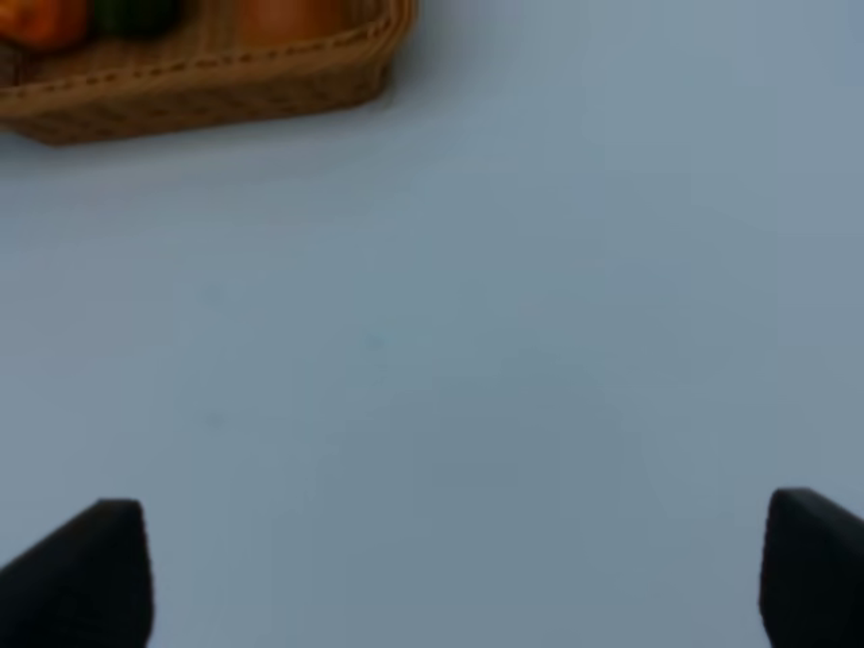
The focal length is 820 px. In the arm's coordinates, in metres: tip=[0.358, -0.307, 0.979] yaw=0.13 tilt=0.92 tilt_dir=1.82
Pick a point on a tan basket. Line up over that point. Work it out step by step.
Tan basket: at (191, 74)
Going straight down, the gripper lands: below the picture
Offset right in the picture: about -0.151 m
Offset up in the picture: about 0.298 m
Picture right, in the arm's axes = (cos(yaw), sin(yaw)) = (cos(0.13), sin(0.13)) = (0.992, 0.130)
Picture up, in the arm's axes = (-sin(yaw), cos(yaw)) = (-0.130, 0.992)
Move = offset right * picture right + offset up * picture up = -0.151 * (0.992, 0.130) + 0.298 * (-0.130, 0.992) = (-0.189, 0.276) m
Goal = tip + move = (0.358, -0.307) + (-0.189, 0.276) = (0.169, -0.031) m
Distance to move = sqrt((-0.189)^2 + 0.276^2) = 0.335 m
Lined up to begin with (within 0.02 m)? 0.335 >= 0.02, so no
